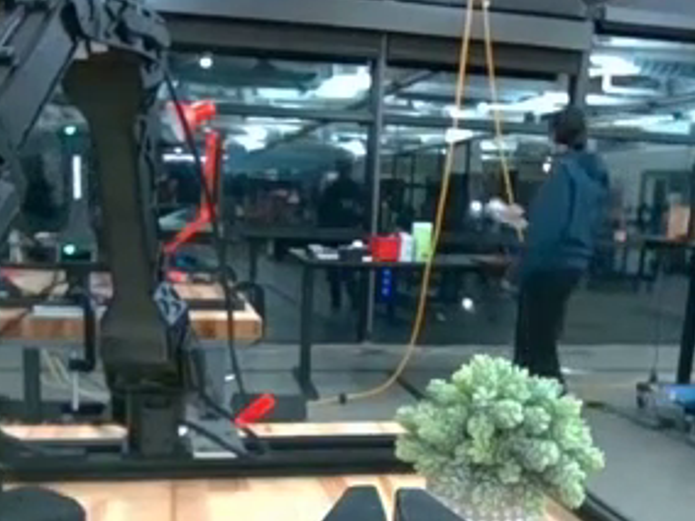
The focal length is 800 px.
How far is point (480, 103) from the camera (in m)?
4.867
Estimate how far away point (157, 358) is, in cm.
70.7
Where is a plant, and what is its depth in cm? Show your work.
Position in the image: (493, 439)
Edges: (424, 398), (587, 475)
Span in the image = √((587 - 424)² + (475 - 398)²) = 180 px
True span ≈ 13.2 cm
Depth = focal length · true span / span in the image = 800 · 13.2 / 180 = 58.7 cm
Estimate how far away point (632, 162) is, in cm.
499.3
